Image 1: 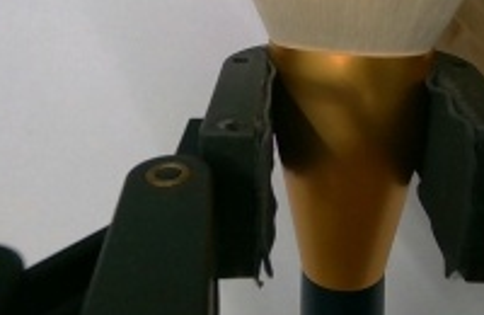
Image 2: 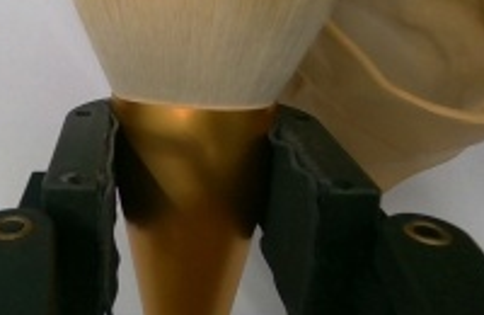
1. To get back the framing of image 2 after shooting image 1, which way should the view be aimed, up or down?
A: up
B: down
A
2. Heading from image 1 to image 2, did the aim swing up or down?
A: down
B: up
B
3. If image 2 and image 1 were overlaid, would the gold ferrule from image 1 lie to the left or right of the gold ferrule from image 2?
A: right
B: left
A
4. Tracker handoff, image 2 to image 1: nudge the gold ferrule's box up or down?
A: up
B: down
A
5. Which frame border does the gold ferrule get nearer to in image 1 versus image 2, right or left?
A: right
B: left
A
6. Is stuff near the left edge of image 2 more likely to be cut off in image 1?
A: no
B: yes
A
